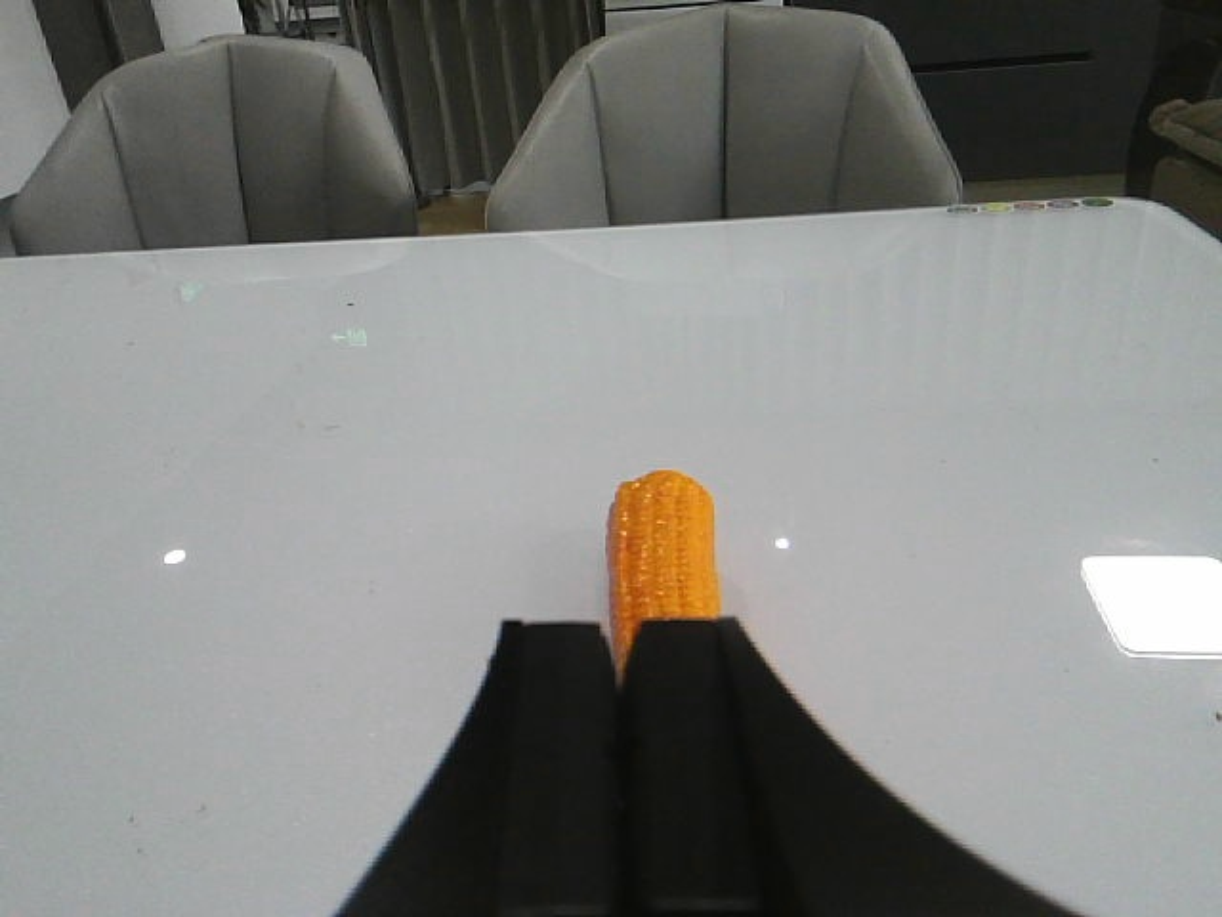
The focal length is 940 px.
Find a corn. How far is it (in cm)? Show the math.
Location: (663, 545)
Edge pixels: (608, 575), (717, 569)
Apparent span = sqrt((717 - 608)**2 + (575 - 569)**2) = 109 px
Actual span ~ 4.2 cm
Depth = focal length * actual span / apparent span = 940 * 4.2 / 109 = 36.2 cm
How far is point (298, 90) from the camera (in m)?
1.136
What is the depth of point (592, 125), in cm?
100.5
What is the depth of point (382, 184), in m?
1.078
